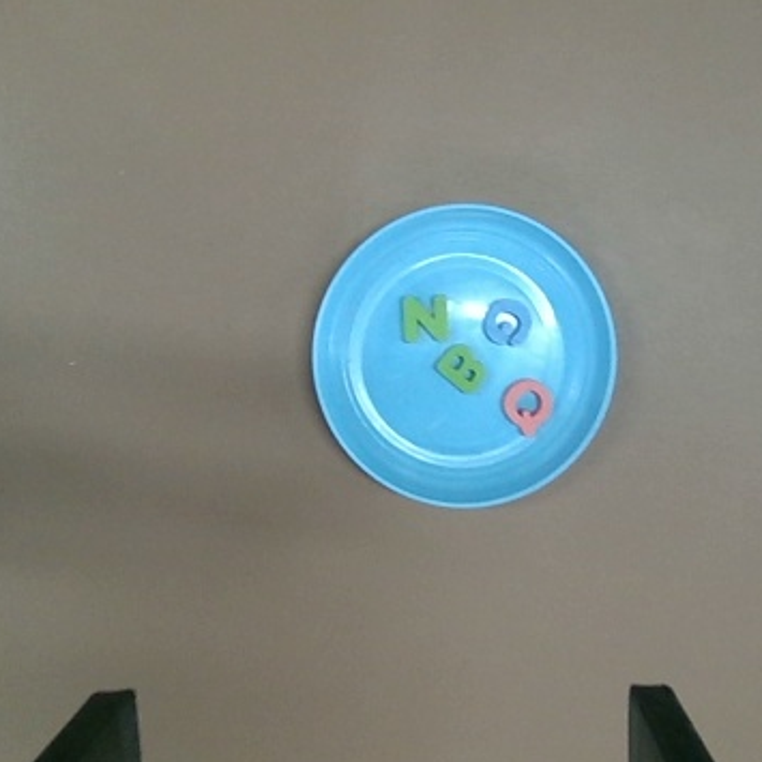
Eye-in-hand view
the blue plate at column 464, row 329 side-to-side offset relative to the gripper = right by 32 mm
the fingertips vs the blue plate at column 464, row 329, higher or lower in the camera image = lower
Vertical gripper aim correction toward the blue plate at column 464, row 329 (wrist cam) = up
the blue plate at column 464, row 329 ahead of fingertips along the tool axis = 405 mm
